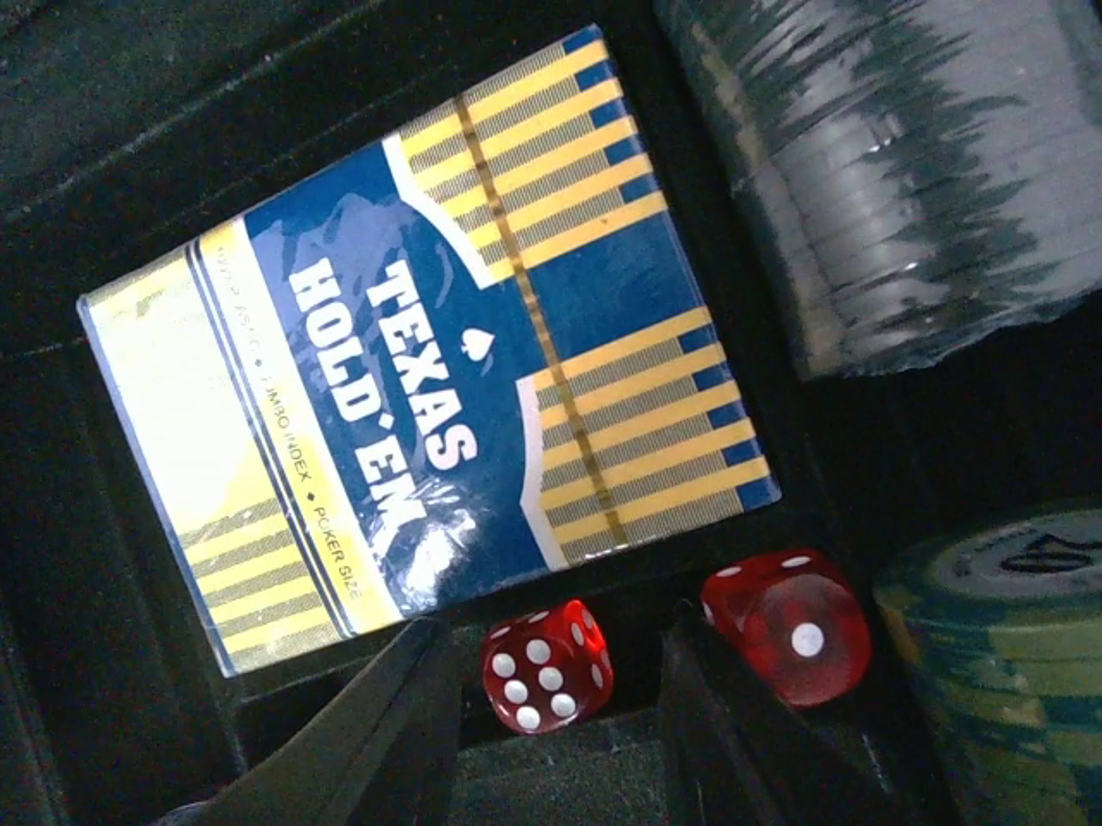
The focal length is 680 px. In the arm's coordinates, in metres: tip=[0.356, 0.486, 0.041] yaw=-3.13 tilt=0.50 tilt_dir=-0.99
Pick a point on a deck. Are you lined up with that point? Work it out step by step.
Deck: pixel (431, 345)
Where the gripper would land: (564, 643)
Gap right in the image ≈ -0.017 m
Gap up in the image ≈ 0.042 m
Image right, in the arm's axes = (cos(yaw), sin(yaw)) = (cos(-3.13), sin(-3.13)) = (-1.000, -0.012)
Image up, in the arm's axes = (-sin(yaw), cos(yaw)) = (0.012, -1.000)
Move = gap right × image right + gap up × image up = -0.017 × (-1.000, -0.012) + 0.042 × (0.012, -1.000) = (0.018, -0.042) m
Goal = tip + move = (0.356, 0.486) + (0.018, -0.042) = (0.374, 0.444) m
Length of the move = √(0.018² + (-0.042)²) = 0.046 m
Lined up (within 0.02 m)? 0.046 ≥ 0.02, so no
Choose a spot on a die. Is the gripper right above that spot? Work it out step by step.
Die: pixel (543, 668)
Where the gripper would land: (564, 643)
Gap right in the image ≈ -0.003 m
Gap up in the image ≈ -0.004 m
Image right, in the arm's axes = (cos(yaw), sin(yaw)) = (cos(-3.13), sin(-3.13)) = (-1.000, -0.012)
Image up, in the arm's axes = (-sin(yaw), cos(yaw)) = (0.012, -1.000)
Move = gap right × image right + gap up × image up = -0.003 × (-1.000, -0.012) + (-0.004) × (0.012, -1.000) = (0.003, 0.004) m
Goal = tip + move = (0.356, 0.486) + (0.003, 0.004) = (0.359, 0.490) m
Length of the move = √(0.003² + 0.004²) = 0.005 m
Lined up (within 0.02 m)? 0.005 < 0.02, so yes
